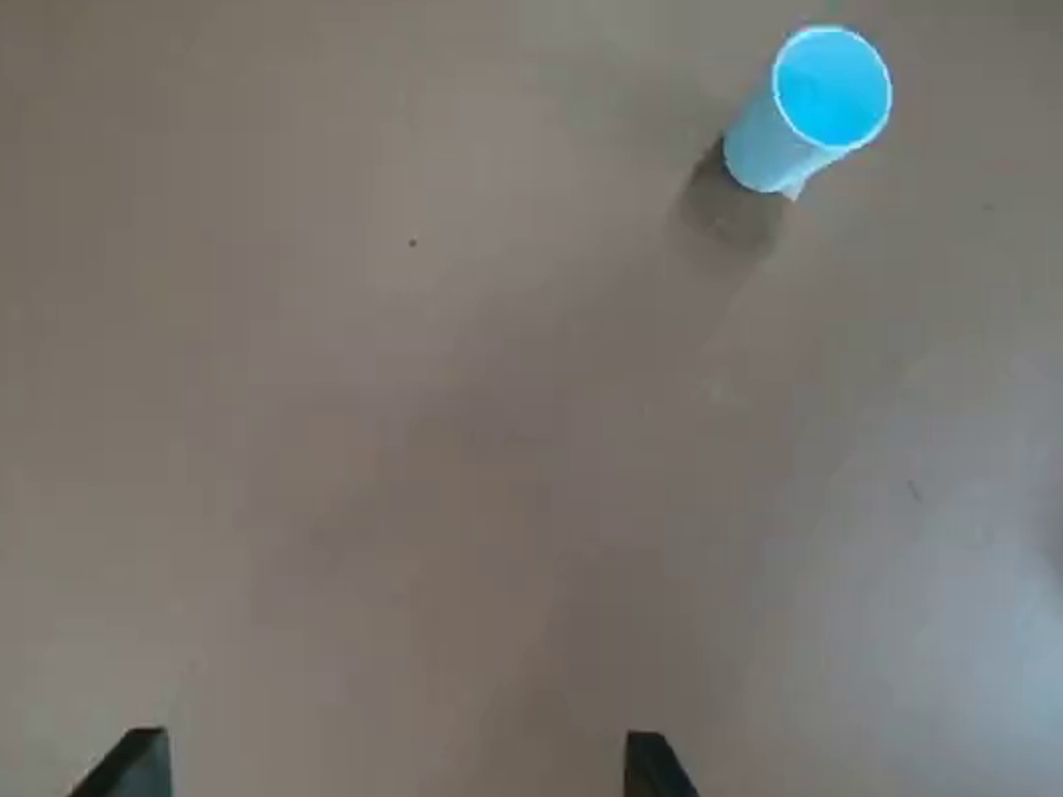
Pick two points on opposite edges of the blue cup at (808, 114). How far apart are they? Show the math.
Actual size ≈ 7.0 cm
Edges: (762, 84), (858, 147)
Size in pixels = √((858 - 762)² + (147 - 84)²) = 115 px
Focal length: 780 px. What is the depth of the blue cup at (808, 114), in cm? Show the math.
Depth = focal length · actual size / size in pixels = 780 · 7.0 / 115 = 47.5 cm
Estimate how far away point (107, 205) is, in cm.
46.3
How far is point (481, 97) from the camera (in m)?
0.511
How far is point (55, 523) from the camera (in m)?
0.450
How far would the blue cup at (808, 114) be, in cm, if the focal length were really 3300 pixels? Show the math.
Depth = focal length · actual size / size in pixels = 3300 · 7.0 / 115 = 200.9 cm
